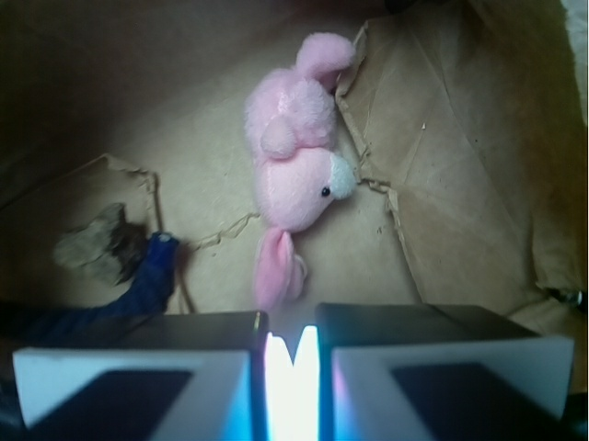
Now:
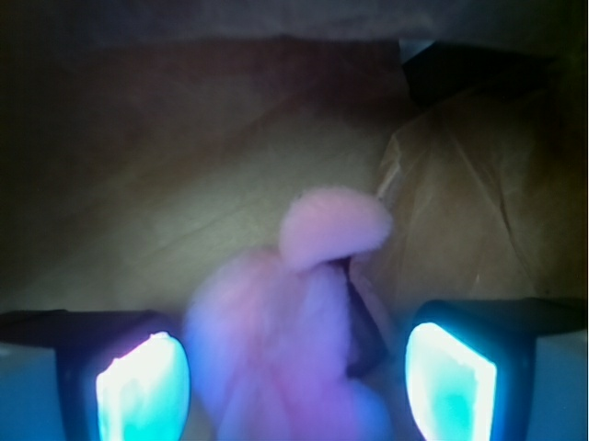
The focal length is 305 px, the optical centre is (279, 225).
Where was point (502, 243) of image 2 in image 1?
[443, 104]
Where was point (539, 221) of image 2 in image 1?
[469, 89]
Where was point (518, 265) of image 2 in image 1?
[454, 120]
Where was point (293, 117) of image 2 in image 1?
[310, 18]
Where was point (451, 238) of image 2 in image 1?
[406, 96]
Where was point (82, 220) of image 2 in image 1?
[176, 72]
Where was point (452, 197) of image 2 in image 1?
[409, 70]
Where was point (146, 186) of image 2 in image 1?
[216, 54]
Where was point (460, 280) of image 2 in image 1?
[411, 124]
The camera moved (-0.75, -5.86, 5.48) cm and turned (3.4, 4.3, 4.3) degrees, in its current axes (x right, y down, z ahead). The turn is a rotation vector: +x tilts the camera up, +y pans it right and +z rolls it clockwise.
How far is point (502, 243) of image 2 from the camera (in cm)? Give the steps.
In image 1: (443, 104)
Lens distortion: too large to triangulate
Estimated depth ≈ 9.0 cm
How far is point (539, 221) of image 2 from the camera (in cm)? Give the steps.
In image 1: (469, 89)
Lens distortion: too large to triangulate
Estimated depth ≈ 8.6 cm
